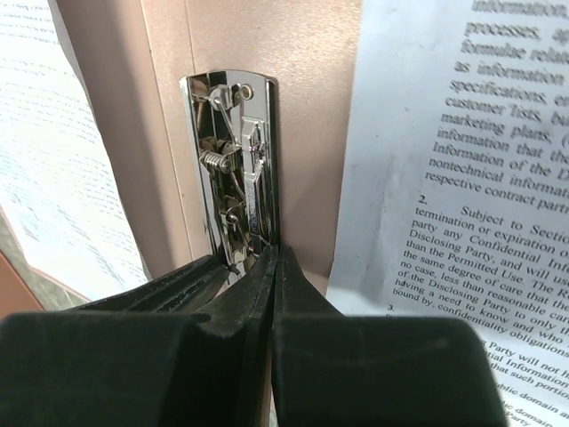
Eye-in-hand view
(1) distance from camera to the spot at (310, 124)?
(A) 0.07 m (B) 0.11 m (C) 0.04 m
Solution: (B) 0.11 m
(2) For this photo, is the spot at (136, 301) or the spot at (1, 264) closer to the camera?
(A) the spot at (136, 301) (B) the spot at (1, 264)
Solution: (A) the spot at (136, 301)
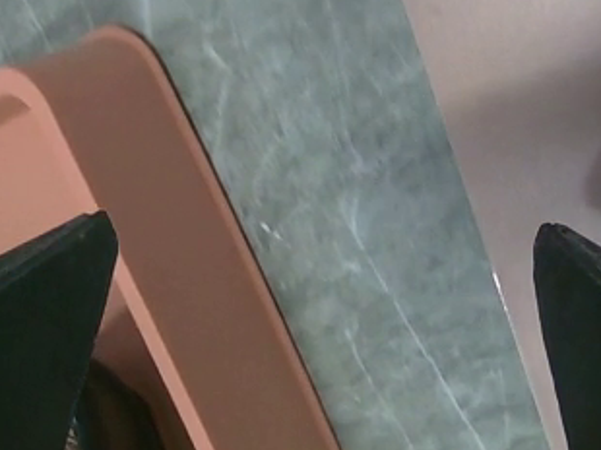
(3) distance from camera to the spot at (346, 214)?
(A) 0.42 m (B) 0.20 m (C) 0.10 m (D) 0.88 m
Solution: (B) 0.20 m
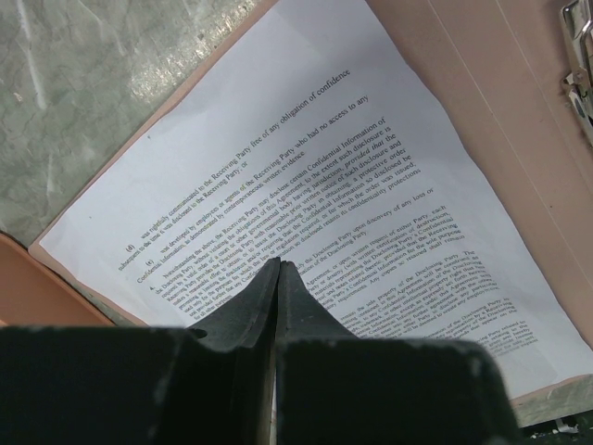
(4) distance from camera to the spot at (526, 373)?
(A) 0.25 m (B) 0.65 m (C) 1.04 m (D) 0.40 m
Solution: (A) 0.25 m
